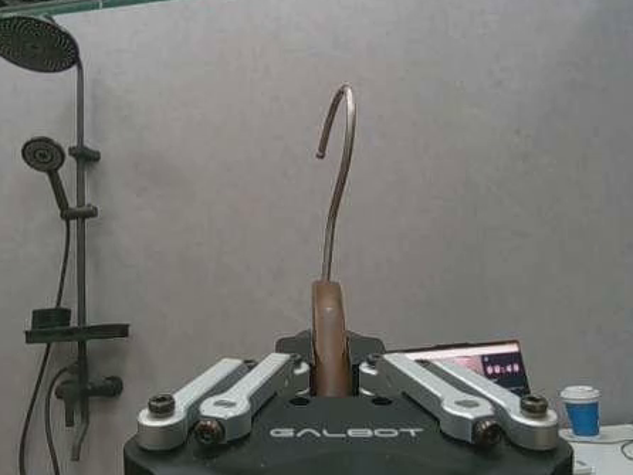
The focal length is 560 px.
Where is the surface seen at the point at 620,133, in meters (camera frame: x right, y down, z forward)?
(0.907, -0.310, 1.664)

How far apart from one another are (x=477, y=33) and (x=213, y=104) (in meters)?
0.862

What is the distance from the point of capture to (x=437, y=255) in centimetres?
164.9

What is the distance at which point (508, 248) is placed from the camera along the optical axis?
1.639 metres

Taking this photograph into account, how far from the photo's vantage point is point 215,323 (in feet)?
5.452

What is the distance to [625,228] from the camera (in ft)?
5.337

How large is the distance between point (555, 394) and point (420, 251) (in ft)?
1.741

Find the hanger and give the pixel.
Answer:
[328, 338]

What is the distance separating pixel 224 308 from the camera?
5.469 ft

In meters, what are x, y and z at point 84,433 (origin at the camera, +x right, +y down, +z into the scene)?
(-0.666, 0.562, 1.584)

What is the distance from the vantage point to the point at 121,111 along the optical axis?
1.775 m

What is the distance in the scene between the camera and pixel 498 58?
5.641ft

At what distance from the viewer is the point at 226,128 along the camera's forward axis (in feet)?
5.720

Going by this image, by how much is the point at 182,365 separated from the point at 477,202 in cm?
100.3

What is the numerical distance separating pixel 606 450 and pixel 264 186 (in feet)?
3.675
